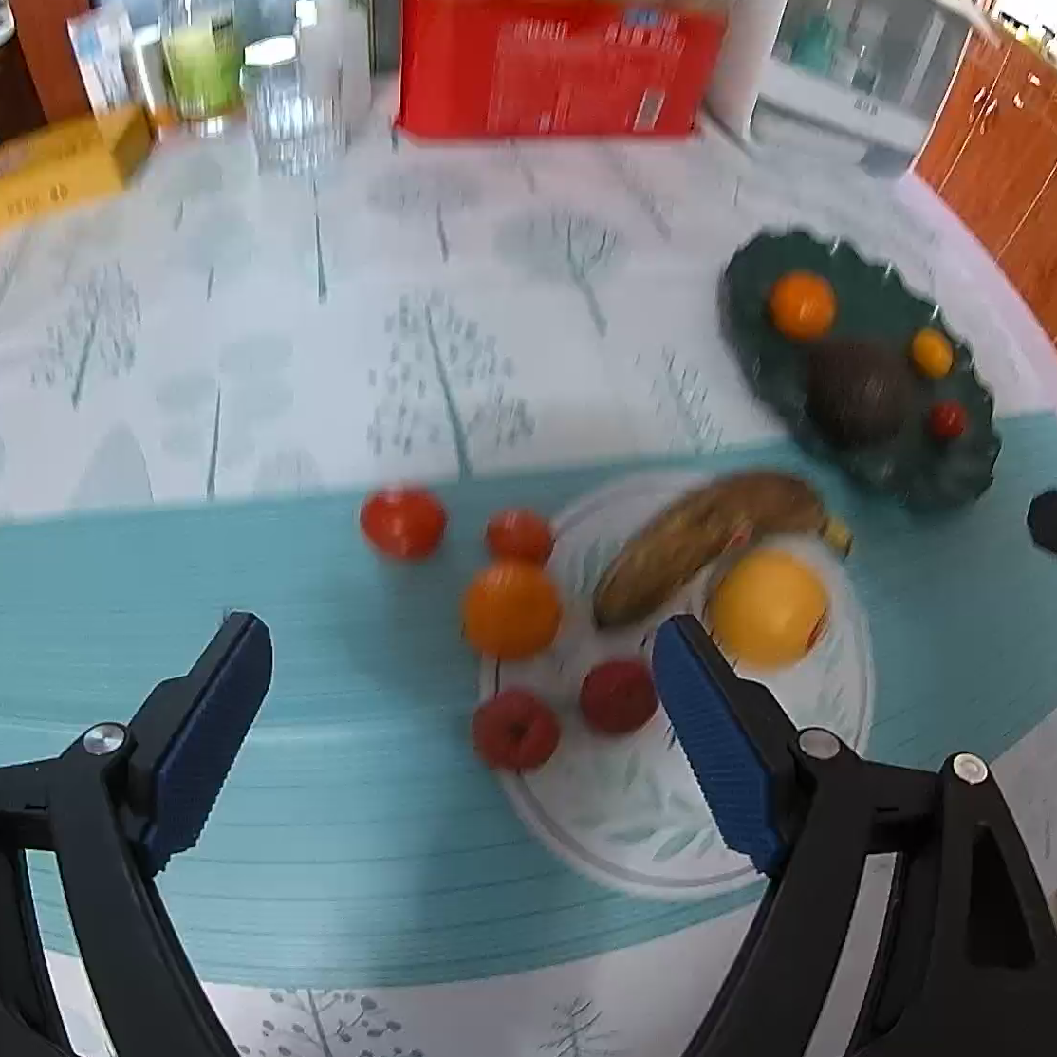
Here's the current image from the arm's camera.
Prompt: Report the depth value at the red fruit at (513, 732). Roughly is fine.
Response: Judging by eye, the red fruit at (513, 732) is 0.20 metres from the camera.

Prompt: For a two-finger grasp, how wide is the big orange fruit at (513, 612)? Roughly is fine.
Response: Side to side, the width of the big orange fruit at (513, 612) is about 0.04 metres.

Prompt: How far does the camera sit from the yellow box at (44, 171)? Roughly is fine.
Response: In camera coordinates, the yellow box at (44, 171) has a depth of 0.37 metres.

